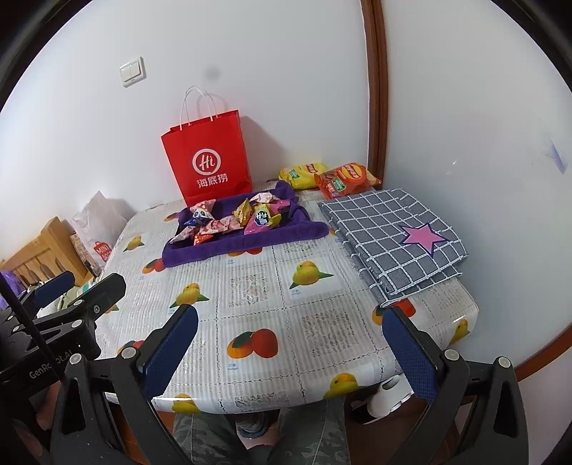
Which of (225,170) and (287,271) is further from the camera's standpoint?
(225,170)

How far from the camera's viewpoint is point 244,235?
483 millimetres

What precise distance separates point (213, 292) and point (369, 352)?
30.7 cm

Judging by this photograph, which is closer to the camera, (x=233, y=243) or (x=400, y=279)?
(x=400, y=279)

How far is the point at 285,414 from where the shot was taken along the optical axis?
0.348 metres

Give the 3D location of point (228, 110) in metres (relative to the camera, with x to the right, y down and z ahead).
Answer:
(-0.200, -0.424, 0.595)

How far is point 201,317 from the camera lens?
1.195 feet

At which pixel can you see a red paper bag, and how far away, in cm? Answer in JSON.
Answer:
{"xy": [207, 161], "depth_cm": 57.8}

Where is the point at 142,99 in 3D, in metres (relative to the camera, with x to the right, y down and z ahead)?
(-0.482, -0.466, 0.481)

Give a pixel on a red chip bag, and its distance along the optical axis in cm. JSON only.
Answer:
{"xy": [345, 181], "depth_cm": 62.6}

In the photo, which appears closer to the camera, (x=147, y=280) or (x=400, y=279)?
(x=400, y=279)

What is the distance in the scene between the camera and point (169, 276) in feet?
1.489

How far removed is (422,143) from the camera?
516 mm

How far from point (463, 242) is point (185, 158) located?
2.610ft

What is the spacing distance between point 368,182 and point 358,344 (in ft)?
1.644

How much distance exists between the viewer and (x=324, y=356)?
0.977ft

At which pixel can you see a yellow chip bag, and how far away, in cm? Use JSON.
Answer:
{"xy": [302, 175], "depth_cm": 68.0}

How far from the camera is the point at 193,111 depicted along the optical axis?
1.858 ft

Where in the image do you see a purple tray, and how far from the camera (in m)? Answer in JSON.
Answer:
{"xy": [186, 256], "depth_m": 0.476}

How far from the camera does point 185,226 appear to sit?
1.849ft

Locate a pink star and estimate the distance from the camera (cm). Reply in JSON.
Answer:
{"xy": [425, 238], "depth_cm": 42.6}

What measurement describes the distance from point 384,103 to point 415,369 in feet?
2.666
